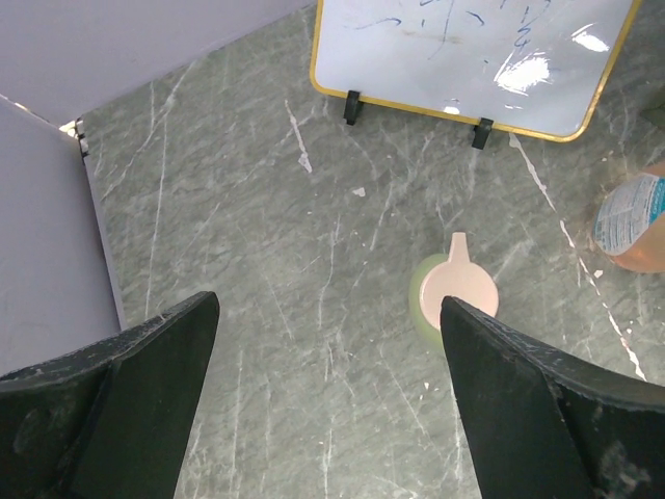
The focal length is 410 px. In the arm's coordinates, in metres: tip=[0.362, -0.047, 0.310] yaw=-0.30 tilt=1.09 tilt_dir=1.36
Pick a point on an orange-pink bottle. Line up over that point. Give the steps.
Orange-pink bottle: at (629, 228)
Spot straight below the gripper: (387, 329)
Offset right in the image ≈ 0.202 m
Offset up in the image ≈ 0.075 m
Image right, in the arm's axes = (cos(yaw), sin(yaw)) = (cos(-0.30), sin(-0.30)) = (0.955, -0.296)
Image up, in the arm's axes = (-sin(yaw), cos(yaw)) = (0.296, 0.955)
Move = offset right * image right + offset up * image up = 0.202 * (0.955, -0.296) + 0.075 * (0.296, 0.955) = (0.215, 0.012) m
Goal = tip + move = (0.362, -0.047) + (0.215, 0.012) = (0.577, -0.035) m
Distance to move = sqrt(0.215^2 + 0.012^2) = 0.215 m
Already lined up (within 0.02 m)? 0.215 >= 0.02, so no
